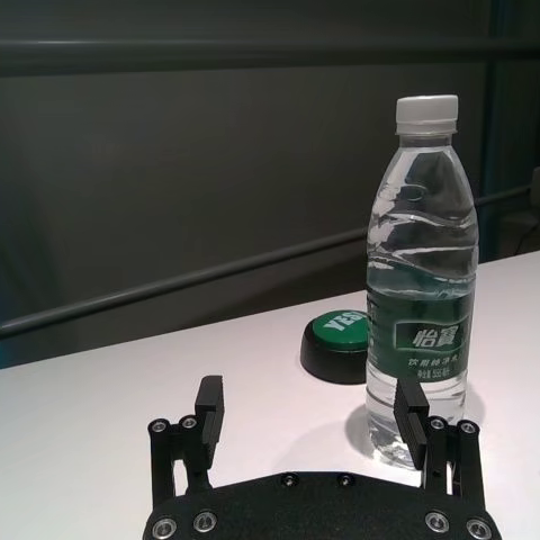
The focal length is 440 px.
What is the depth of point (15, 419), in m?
0.366
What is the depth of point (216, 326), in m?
0.498
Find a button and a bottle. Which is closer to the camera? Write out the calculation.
Button: at (339, 336), depth ≈ 38.6 cm
Bottle: at (422, 281), depth ≈ 24.5 cm
Depths: 24.5 < 38.6
Answer: bottle
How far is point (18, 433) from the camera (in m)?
0.349
